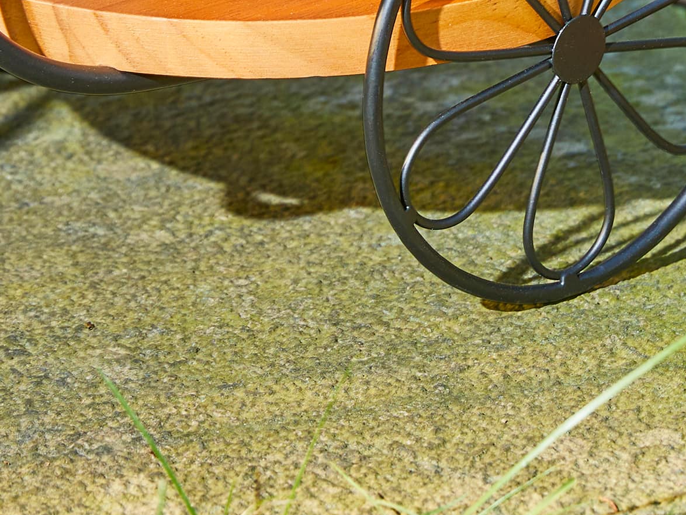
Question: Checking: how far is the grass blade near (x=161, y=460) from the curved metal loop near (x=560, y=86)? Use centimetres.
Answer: About 14.4 centimetres.

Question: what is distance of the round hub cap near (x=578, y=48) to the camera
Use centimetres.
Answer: About 56.7 centimetres.

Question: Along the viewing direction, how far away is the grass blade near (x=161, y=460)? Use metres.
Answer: About 0.523 metres.

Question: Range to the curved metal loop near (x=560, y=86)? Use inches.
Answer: About 22.6 inches.

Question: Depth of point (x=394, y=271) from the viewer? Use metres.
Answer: About 0.608 metres.

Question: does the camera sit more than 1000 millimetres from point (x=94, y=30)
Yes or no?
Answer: No.

